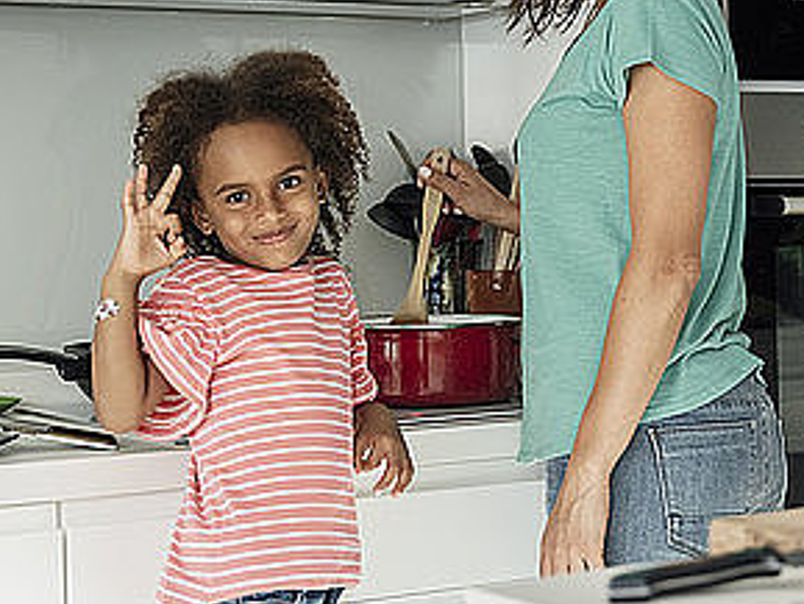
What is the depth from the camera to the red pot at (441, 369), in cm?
234.4
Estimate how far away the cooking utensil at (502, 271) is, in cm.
263.9
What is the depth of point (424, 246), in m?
2.479
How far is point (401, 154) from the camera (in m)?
2.750
